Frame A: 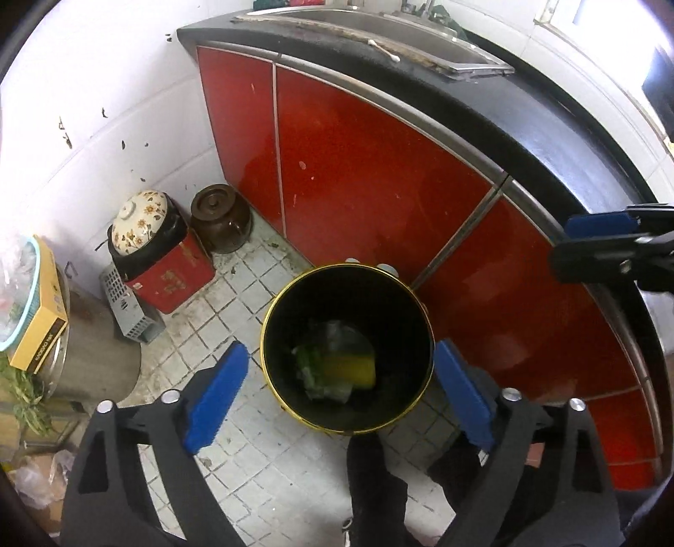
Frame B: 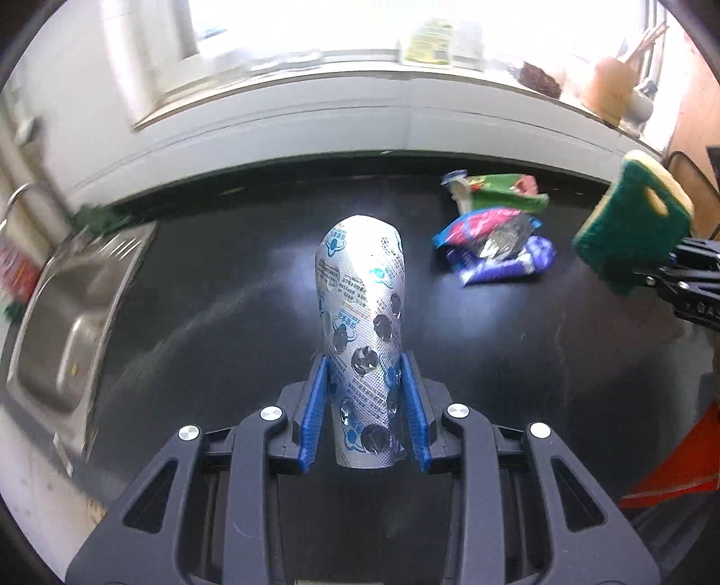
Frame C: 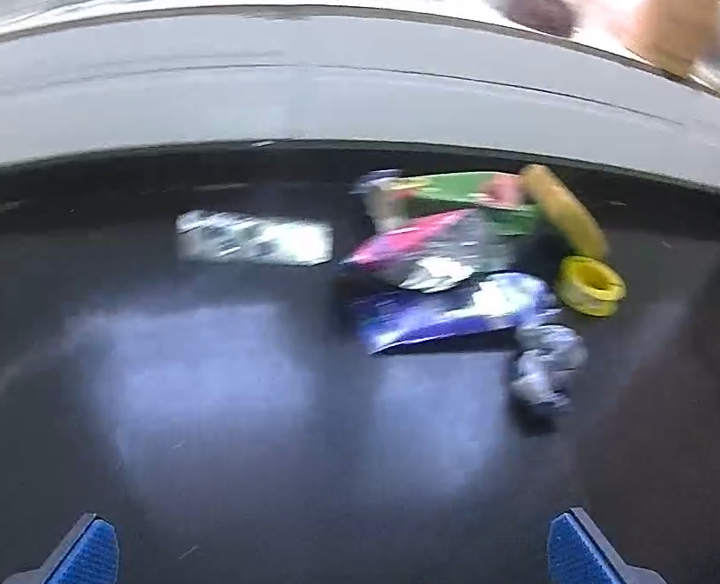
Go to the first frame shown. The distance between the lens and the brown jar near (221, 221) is 77.2 cm.
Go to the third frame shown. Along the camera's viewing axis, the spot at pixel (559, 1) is 45.7 cm out.
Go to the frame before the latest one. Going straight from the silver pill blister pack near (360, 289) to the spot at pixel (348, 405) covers 4.9 cm.
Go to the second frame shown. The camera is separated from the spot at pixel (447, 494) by 17.7 cm.
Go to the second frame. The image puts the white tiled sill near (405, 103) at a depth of 32.4 cm.
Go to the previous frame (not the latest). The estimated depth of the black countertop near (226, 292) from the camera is 29.7 cm.
